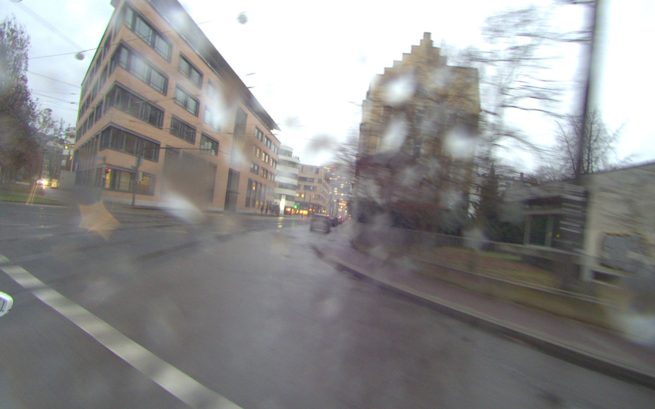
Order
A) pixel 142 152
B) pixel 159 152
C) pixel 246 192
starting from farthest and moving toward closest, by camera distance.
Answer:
pixel 246 192 → pixel 159 152 → pixel 142 152

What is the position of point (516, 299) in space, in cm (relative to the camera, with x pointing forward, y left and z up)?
(769, -428, -188)

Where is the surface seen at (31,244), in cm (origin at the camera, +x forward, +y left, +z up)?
(743, 657, -66)

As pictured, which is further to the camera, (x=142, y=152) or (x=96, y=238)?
(x=142, y=152)

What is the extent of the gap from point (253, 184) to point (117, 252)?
64.9m

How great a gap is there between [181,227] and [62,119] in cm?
1743

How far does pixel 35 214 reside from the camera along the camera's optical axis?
13643mm

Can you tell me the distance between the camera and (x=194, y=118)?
43.3 metres

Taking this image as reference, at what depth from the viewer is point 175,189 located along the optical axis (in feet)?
134

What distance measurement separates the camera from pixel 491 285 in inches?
324

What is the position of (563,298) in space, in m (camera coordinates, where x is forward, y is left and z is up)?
(6.96, -4.86, -1.70)

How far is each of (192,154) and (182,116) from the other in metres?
5.30

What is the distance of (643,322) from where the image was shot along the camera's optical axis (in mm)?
5978

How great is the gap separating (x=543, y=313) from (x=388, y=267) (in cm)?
481

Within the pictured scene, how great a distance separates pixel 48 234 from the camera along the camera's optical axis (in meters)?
9.11

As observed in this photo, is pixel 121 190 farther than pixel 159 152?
No

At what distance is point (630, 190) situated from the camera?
14.1 metres

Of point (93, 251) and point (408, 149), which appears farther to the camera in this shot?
point (408, 149)

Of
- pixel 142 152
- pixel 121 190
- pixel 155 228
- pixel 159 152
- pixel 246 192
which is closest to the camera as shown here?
pixel 155 228

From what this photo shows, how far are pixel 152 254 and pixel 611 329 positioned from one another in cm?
976

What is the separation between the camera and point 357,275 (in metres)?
9.56

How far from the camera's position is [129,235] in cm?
1120

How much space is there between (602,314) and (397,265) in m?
5.69
